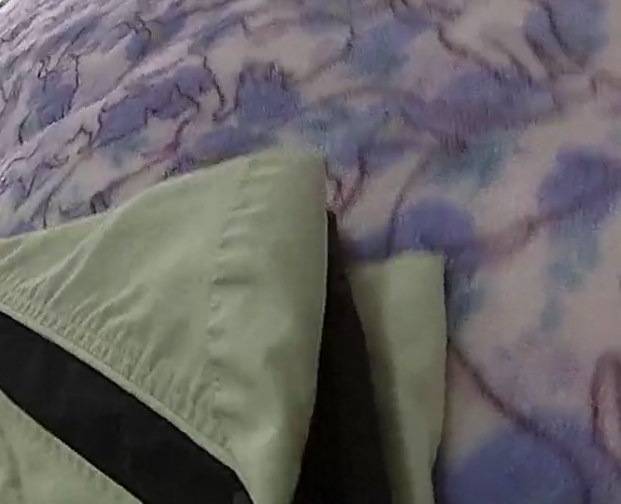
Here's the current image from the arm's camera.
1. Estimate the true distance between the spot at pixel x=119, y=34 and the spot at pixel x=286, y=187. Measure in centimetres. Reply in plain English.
The straight-line distance between the spot at pixel x=119, y=34 and the spot at pixel x=286, y=187 is 34.2 centimetres.
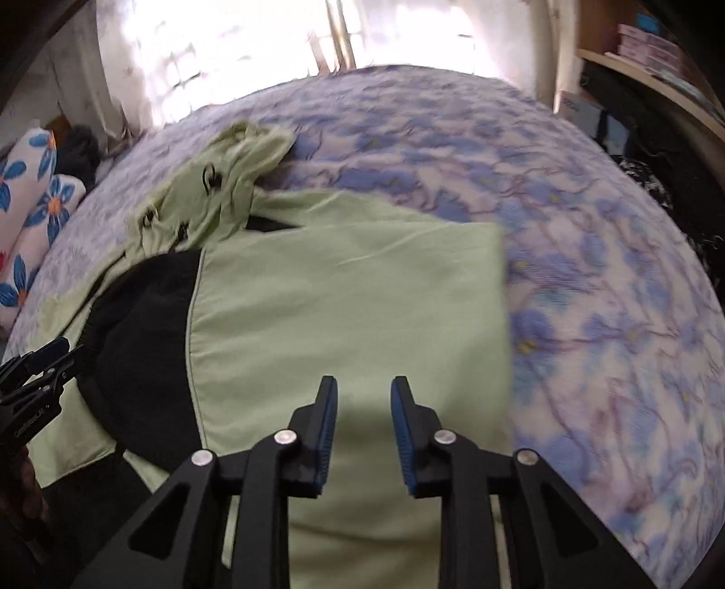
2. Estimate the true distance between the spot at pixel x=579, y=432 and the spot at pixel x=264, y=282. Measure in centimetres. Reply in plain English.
The straight-line distance between the spot at pixel x=579, y=432 and the spot at pixel x=264, y=282 is 25.1 centimetres.
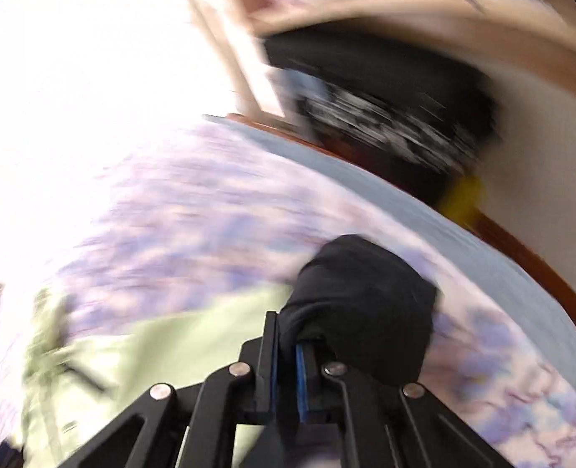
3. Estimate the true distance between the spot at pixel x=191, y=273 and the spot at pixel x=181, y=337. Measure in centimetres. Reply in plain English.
The straight-line distance between the spot at pixel x=191, y=273 and the spot at pixel x=181, y=337 is 11.5 centimetres.
